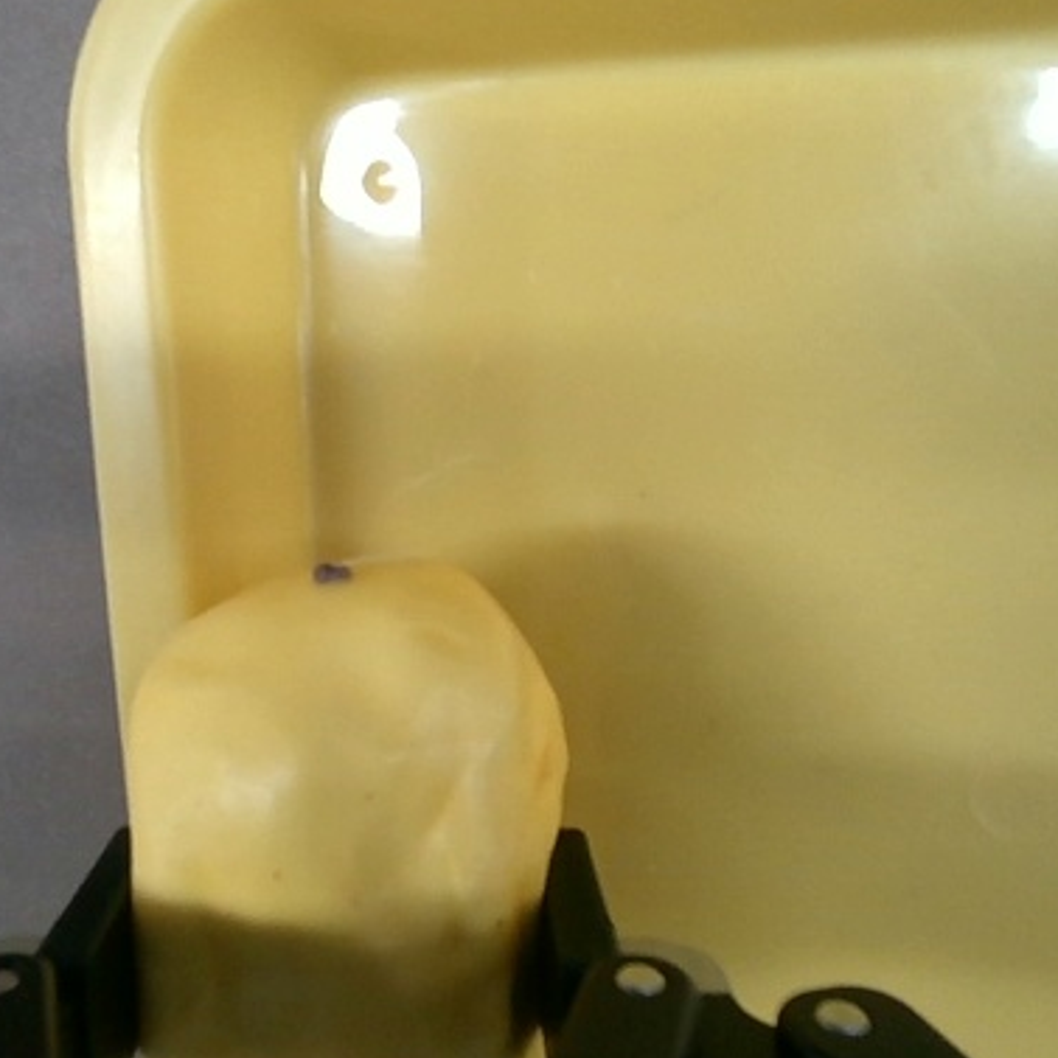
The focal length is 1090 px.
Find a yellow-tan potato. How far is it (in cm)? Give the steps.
Pixel: (346, 806)
Endpoints: (133, 872), (548, 872)
Apparent size = 548 - 133 = 415 px
Real size ≈ 5.3 cm
Distance = focal length · real size / apparent size = 1090 · 5.3 / 415 = 13.9 cm
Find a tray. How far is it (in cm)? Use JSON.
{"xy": [775, 537], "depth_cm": 17.6}
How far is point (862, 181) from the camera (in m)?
0.16
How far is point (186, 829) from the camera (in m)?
0.13
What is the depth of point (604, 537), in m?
0.18
